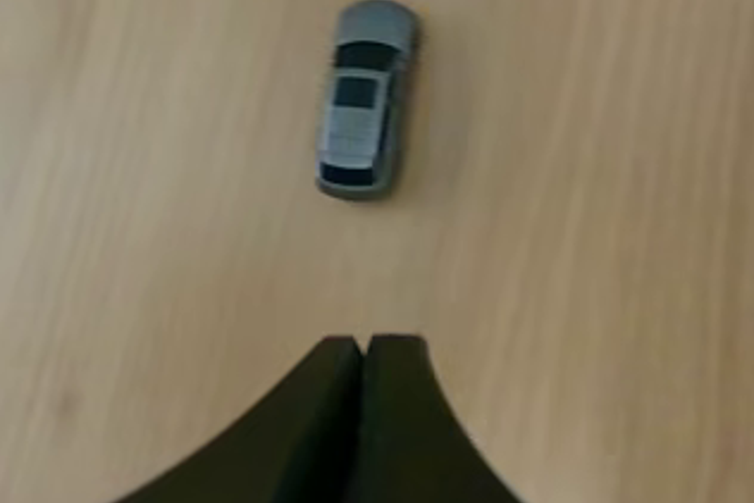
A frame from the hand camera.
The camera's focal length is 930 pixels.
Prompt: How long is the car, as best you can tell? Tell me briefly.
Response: Maybe 6.7 centimeters.

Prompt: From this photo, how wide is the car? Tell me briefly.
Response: Somewhere near 2.4 centimeters.

